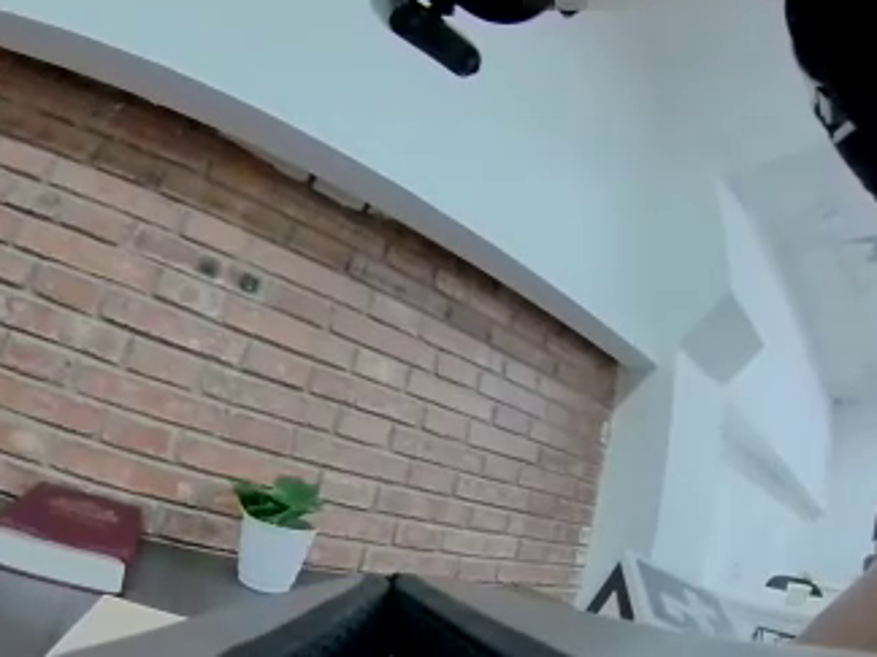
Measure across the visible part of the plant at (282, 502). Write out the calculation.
Actual span ≈ 12.0 cm
Endpoints: (239, 502), (320, 502)
Span in the image = 320 − 239 = 81 px
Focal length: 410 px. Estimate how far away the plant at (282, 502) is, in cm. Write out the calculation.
Distance = focal length × actual span / span in the image = 410 × 12.0 / 81 = 60.7 cm
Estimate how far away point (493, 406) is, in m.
0.933
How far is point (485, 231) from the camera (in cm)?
76.3
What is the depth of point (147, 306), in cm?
59.0
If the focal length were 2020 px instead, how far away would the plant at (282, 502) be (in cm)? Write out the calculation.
Distance = focal length × actual span / span in the image = 2020 × 12.0 / 81 = 299.3 cm
